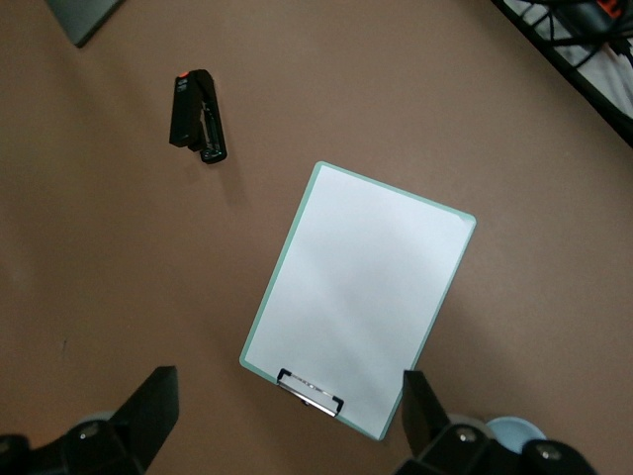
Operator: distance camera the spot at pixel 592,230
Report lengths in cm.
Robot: 43.0 centimeters
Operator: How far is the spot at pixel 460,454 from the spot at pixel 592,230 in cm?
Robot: 43.7 centimeters
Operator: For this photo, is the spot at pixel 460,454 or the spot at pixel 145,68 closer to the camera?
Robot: the spot at pixel 460,454
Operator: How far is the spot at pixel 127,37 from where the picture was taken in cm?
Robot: 63.6 centimeters
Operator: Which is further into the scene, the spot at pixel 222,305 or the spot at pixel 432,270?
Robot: the spot at pixel 222,305
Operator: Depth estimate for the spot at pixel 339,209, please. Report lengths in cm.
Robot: 51.5 centimeters
